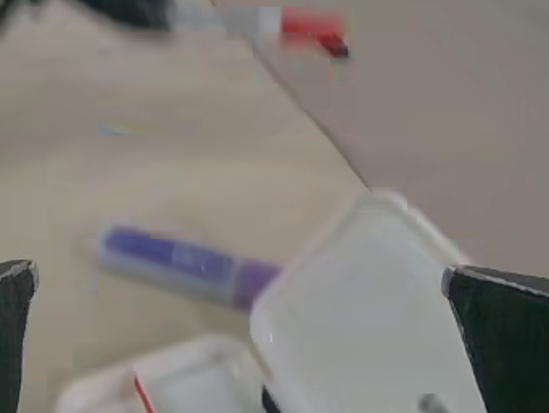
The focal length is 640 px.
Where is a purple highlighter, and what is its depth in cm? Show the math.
Position in the image: (189, 268)
Edges: (181, 289), (193, 244)
Span in the image = sqrt((193 - 181)**2 + (289 - 244)**2) = 47 px
True span ~ 2.3 cm
Distance from the camera = focal length * true span / span in the image = 640 * 2.3 / 47 = 31.3 cm
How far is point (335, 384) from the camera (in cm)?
24.8
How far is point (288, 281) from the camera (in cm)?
27.1
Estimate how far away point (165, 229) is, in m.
0.34
